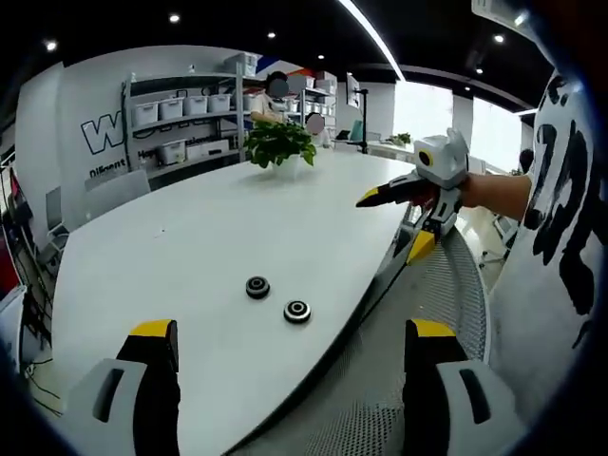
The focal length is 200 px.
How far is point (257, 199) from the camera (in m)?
0.746
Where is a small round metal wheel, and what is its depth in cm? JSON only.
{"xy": [296, 313], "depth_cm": 29.9}
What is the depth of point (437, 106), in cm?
351.3
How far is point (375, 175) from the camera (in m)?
1.104
